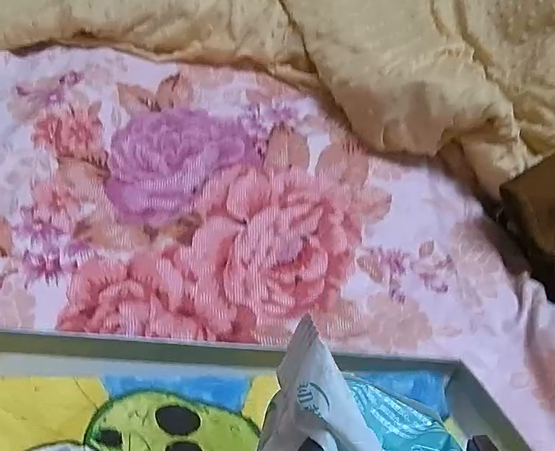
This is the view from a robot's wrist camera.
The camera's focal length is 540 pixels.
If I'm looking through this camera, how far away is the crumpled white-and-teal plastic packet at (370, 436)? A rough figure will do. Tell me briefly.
Maybe 128 millimetres.
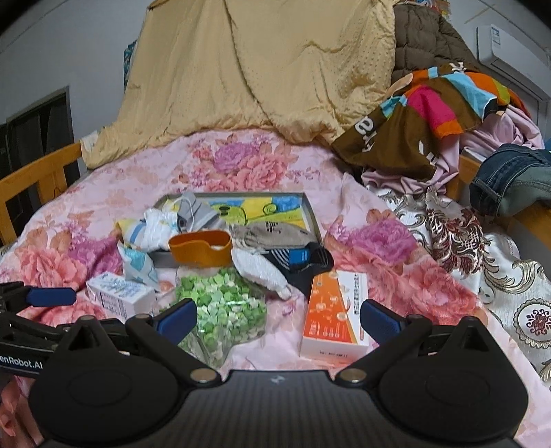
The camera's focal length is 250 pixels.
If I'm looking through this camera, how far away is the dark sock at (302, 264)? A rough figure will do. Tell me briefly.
Maybe 391 millimetres.
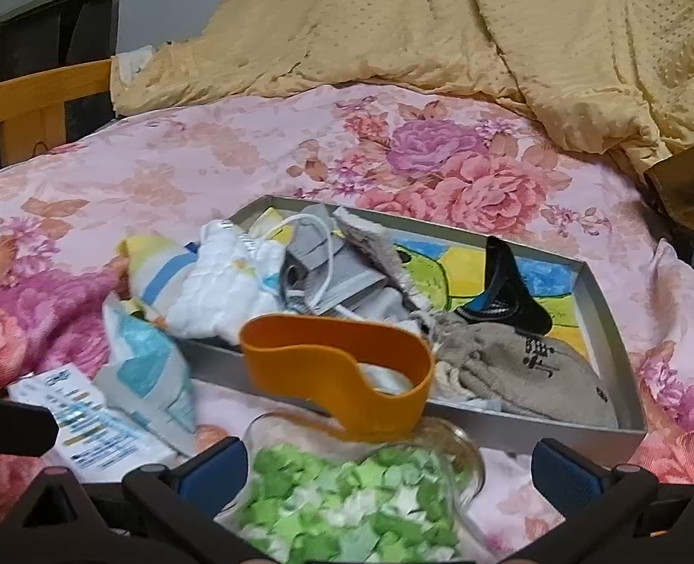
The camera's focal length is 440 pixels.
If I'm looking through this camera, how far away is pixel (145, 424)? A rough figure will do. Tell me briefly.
Maybe 213 millimetres.
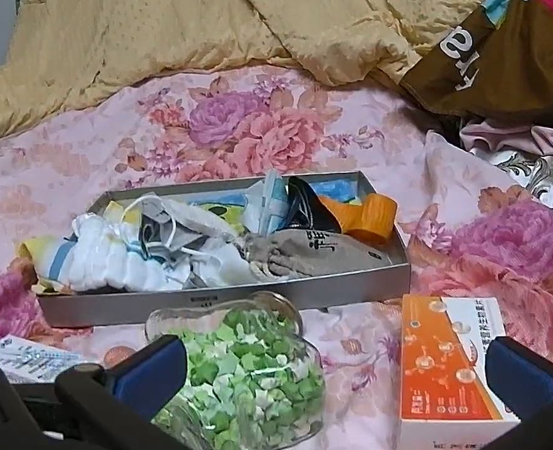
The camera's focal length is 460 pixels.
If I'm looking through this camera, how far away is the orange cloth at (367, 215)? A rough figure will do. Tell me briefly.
Maybe 449 millimetres.
